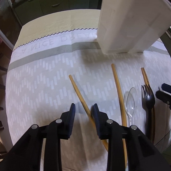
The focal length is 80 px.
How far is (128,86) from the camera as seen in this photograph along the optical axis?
0.14 m

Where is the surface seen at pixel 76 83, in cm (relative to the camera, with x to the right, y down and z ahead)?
(-1.6, -0.3, 13.6)

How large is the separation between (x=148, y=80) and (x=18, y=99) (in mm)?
291

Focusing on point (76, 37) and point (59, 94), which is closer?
point (59, 94)

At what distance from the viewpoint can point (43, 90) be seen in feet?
0.43

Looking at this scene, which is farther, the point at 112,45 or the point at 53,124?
the point at 112,45

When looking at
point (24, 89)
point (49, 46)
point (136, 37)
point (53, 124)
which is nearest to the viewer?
point (53, 124)

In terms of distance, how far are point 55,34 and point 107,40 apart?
131 mm

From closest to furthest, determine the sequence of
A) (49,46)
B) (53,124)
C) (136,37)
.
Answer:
1. (53,124)
2. (136,37)
3. (49,46)

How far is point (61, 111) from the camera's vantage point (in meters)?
0.12

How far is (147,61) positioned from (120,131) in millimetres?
196

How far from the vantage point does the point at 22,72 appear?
5.35 inches

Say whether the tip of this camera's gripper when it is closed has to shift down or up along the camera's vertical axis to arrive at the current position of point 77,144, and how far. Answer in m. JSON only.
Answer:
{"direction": "down", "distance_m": 0.064}

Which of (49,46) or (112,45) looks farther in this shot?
(49,46)

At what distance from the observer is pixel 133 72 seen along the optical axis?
0.487ft

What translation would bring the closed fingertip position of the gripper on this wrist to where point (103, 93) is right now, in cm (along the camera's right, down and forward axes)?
(3.3, -2.3, 0.5)

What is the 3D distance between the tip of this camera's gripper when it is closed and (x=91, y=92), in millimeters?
28

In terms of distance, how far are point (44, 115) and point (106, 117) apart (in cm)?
10.2

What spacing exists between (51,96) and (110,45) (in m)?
0.13

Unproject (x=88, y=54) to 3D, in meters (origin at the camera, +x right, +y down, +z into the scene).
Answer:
(0.005, -0.062, 0.151)

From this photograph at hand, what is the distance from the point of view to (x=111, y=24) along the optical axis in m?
0.09

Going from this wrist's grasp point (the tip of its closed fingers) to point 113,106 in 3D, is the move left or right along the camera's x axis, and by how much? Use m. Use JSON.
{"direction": "right", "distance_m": 0.050}

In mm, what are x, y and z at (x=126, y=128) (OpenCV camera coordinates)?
(42, 44, 66)

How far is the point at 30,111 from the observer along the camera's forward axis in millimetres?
119

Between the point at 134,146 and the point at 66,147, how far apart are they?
117 mm

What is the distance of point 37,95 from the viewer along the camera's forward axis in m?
0.13

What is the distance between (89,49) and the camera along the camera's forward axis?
154 mm
